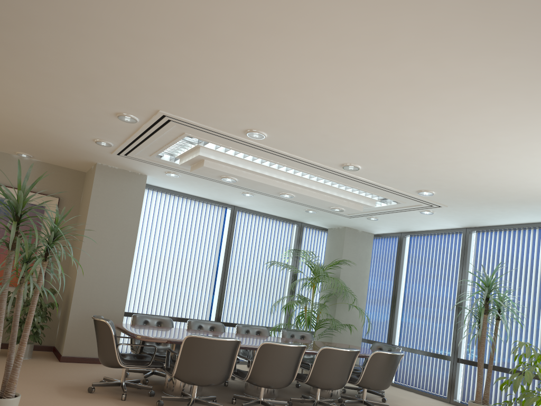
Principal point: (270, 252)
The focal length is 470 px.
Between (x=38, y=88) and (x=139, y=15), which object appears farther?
(x=38, y=88)

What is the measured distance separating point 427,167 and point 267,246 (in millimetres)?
4750

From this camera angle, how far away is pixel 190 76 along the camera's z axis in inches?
151

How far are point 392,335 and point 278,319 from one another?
2321 millimetres

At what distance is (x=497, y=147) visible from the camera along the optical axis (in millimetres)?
4444

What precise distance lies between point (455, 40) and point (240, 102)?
1958 mm

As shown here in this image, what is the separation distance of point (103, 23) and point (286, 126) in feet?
6.44

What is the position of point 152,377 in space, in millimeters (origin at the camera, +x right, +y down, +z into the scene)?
(-1686, 1786, 6684)

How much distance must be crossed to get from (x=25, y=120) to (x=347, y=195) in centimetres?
433

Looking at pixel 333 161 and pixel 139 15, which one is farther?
pixel 333 161

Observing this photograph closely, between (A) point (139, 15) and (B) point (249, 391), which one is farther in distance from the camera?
(B) point (249, 391)

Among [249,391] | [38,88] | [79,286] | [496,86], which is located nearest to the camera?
[496,86]

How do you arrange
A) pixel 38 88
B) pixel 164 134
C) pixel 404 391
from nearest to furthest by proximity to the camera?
pixel 38 88 < pixel 164 134 < pixel 404 391

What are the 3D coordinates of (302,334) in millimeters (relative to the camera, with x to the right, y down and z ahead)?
(571, 1444, 8182)

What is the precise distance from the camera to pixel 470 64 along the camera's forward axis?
10.2ft

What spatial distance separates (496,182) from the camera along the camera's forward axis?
5.47 m

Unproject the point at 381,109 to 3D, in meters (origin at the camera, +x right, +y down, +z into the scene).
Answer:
(0.94, -1.22, 3.97)

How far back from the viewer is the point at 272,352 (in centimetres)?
524

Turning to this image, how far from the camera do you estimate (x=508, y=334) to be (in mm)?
7340

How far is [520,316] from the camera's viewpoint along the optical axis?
7215 mm

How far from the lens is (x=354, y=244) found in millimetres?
9810

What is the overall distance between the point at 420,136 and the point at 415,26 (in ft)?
5.75

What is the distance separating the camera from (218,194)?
27.1 ft
